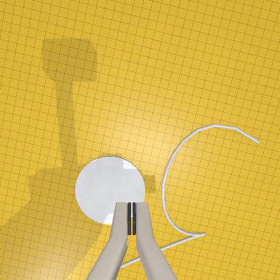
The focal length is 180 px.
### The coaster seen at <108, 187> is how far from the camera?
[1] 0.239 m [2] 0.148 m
[1]

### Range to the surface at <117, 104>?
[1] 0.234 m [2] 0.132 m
[1]

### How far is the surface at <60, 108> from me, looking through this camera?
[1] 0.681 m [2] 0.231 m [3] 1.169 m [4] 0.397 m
[2]

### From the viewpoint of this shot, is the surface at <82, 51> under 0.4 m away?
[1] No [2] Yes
[2]

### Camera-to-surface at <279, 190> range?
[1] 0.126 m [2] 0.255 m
[2]

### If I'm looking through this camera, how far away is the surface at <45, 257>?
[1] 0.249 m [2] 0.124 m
[1]

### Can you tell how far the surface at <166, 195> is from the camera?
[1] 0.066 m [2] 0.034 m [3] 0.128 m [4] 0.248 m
[4]

